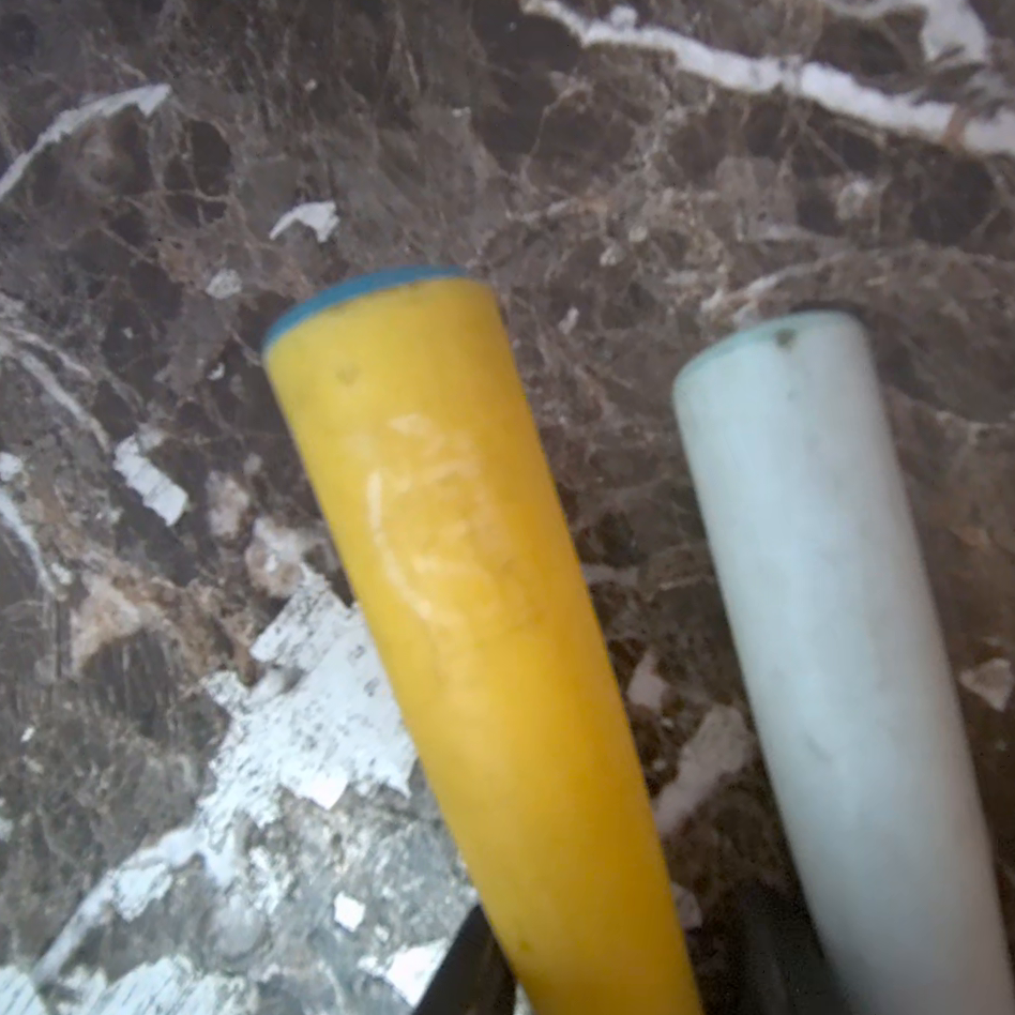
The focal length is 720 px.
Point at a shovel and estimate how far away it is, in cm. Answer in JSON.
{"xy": [482, 611], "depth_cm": 6.7}
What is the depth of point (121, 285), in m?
0.13
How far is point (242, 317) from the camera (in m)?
0.13
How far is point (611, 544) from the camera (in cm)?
10.9
